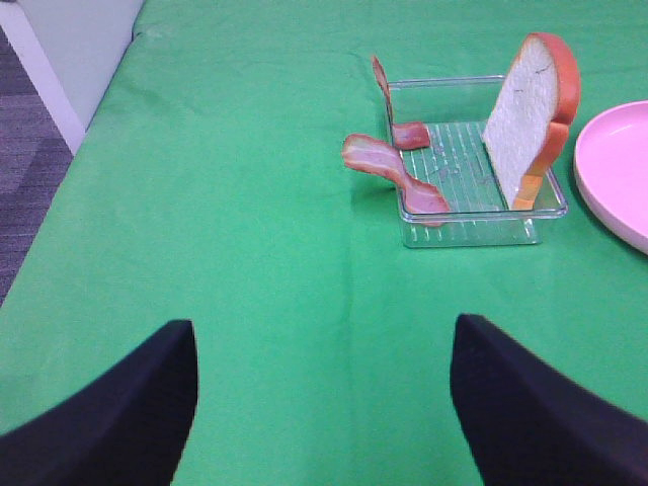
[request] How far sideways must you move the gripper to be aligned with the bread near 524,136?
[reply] Right by 7.0 inches
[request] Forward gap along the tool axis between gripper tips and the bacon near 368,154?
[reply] 12.2 inches
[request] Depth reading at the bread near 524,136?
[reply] 17.0 inches
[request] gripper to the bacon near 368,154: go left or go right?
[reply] Right
